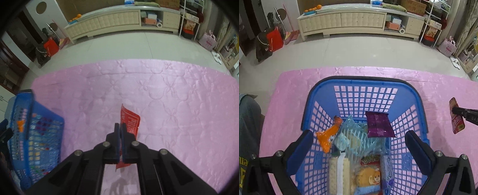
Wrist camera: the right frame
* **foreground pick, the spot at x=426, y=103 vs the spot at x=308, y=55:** the spot at x=426, y=103
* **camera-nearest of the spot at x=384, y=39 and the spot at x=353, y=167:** the spot at x=353, y=167
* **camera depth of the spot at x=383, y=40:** 1.088 m
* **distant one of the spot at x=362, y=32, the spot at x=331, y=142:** the spot at x=362, y=32
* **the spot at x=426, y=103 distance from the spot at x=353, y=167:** 0.245 m
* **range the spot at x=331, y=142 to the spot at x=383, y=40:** 1.230 m
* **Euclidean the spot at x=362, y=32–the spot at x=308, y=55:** 0.669 m
